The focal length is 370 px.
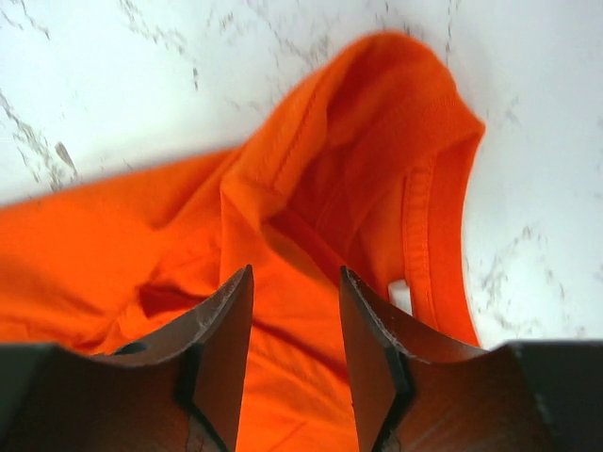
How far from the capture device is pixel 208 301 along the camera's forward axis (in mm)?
109

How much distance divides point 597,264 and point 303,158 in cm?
14.5

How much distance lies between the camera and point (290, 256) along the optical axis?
0.524ft

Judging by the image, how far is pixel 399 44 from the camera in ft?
0.48

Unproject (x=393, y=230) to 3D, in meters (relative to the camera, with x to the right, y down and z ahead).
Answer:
(0.045, 0.002, 0.177)

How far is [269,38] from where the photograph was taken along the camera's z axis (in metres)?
0.17

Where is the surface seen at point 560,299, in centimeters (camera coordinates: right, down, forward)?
(12.6, 3.5, 17.6)

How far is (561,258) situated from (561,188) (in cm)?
3.3

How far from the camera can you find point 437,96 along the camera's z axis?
5.77 inches

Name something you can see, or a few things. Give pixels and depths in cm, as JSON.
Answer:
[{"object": "ribbed collar", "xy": [416, 221], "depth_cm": 17.5}]

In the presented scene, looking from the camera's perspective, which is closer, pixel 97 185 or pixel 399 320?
pixel 399 320

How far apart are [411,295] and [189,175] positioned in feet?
0.40

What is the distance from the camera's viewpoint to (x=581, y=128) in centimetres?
15.5

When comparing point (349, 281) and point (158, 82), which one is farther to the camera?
point (158, 82)

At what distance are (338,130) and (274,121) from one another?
0.03 meters

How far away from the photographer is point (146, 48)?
7.17 inches

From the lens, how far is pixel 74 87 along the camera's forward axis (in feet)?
0.64

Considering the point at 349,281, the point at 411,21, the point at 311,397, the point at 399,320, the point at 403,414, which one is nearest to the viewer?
the point at 403,414
